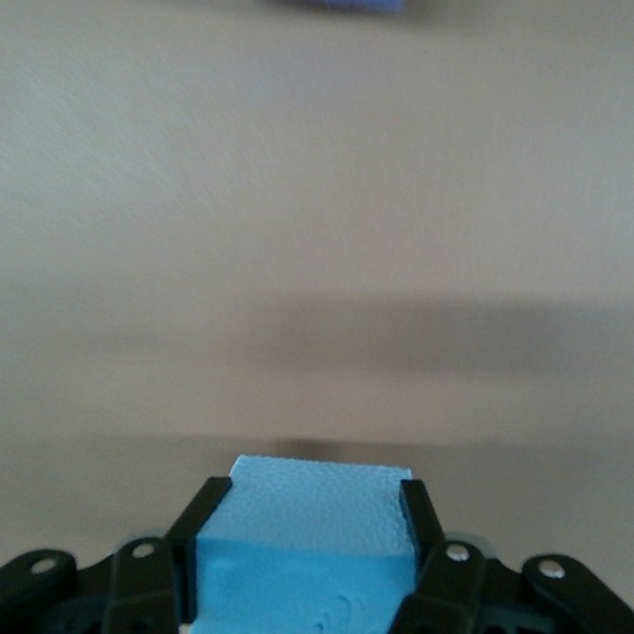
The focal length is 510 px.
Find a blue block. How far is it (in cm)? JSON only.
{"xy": [305, 547], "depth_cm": 12.2}
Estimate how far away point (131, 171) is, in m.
0.19
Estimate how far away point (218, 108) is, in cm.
19.3
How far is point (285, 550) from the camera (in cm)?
12.1
